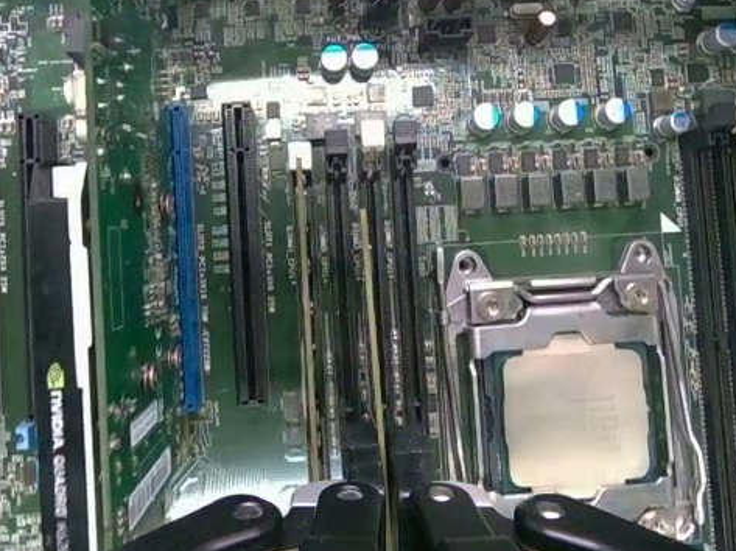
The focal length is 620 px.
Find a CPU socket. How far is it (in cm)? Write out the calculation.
Pixel: (567, 397)
Endpoints: (443, 401), (686, 388)
Size in the image = sqrt((686 - 443)^2 + (401 - 388)^2) = 243 px
Actual size ≈ 7.6 cm
Depth = focal length * actual size / size in the image = 620 * 7.6 / 243 = 19.4 cm
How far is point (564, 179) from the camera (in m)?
0.188
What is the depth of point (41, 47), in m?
0.191
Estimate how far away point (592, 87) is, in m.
0.197
